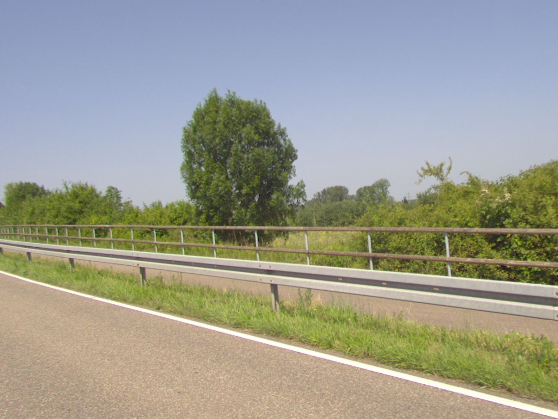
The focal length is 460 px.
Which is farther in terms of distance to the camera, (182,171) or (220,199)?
(182,171)

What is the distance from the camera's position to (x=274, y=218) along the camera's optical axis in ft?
60.4

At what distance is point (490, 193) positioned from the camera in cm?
1023

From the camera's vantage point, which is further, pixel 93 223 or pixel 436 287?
pixel 93 223

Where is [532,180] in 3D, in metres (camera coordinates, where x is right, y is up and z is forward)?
(5.68, 0.62, 9.93)

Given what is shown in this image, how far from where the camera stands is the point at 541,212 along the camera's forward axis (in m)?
8.42

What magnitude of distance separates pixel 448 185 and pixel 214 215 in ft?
31.5

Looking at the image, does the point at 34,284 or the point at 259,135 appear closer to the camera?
the point at 34,284

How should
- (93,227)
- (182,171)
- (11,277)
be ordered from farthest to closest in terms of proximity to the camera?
(93,227) → (182,171) → (11,277)

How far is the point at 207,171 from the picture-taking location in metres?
17.6

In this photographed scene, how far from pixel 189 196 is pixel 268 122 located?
420 cm

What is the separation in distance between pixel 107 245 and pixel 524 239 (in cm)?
1715

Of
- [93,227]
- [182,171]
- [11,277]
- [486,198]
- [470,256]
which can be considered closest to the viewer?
[470,256]

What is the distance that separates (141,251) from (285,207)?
6.41m

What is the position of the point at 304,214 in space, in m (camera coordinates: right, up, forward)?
(1.08, -0.19, 19.47)

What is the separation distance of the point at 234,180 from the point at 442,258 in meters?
11.1

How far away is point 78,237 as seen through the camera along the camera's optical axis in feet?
86.0

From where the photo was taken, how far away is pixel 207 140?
17.3 meters

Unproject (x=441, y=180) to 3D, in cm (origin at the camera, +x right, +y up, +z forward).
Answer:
(428, 74, 1189)

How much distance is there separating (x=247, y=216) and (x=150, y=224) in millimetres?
6291

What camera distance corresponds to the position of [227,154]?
1736 cm

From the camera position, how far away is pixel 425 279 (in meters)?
9.89

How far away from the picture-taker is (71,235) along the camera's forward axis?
1093 inches
